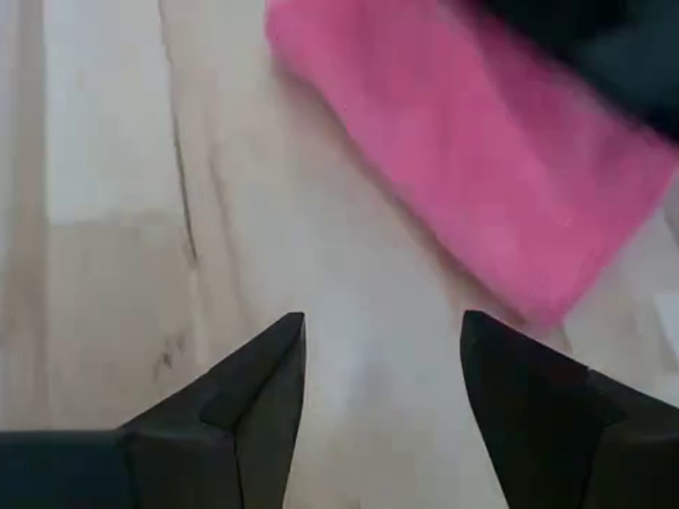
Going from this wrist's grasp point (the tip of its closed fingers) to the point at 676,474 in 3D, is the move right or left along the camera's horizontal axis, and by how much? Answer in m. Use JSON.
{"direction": "right", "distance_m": 0.023}

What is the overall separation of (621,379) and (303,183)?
0.147 metres

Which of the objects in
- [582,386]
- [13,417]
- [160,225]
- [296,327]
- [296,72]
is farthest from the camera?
[296,72]

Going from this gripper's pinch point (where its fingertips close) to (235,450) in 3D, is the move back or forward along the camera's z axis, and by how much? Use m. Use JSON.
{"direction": "back", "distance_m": 0.054}

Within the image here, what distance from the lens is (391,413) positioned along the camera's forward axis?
158 millimetres

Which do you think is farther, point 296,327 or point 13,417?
point 13,417

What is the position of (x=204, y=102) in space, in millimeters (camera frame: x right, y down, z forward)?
(-56, -63, 191)

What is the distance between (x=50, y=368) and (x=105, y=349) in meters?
0.017

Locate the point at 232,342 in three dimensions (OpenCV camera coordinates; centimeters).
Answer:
(-3.7, 3.0, 15.8)

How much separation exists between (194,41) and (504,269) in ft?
0.531

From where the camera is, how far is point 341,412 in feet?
0.512

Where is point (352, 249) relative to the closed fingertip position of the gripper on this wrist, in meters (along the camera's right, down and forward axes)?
(-0.006, -0.021, 0.069)

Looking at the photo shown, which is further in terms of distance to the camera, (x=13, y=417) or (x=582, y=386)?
(x=13, y=417)

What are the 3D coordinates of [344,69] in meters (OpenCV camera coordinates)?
(0.002, -0.072, 0.178)

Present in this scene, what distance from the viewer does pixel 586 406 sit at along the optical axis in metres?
0.062

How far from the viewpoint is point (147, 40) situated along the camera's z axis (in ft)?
0.647

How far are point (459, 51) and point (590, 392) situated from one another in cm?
15.3

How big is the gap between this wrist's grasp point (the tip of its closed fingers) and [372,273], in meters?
0.068

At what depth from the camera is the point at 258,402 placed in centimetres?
6.4

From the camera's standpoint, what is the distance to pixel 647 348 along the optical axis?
0.600 ft

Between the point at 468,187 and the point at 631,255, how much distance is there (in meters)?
0.087

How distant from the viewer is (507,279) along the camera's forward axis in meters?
0.165

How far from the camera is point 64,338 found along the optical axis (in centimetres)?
15.0

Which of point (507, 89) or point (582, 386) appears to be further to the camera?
point (507, 89)

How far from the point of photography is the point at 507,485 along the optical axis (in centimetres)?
8.3

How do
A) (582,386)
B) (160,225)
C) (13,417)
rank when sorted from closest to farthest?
(582,386) < (13,417) < (160,225)

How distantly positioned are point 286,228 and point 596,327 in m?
0.130
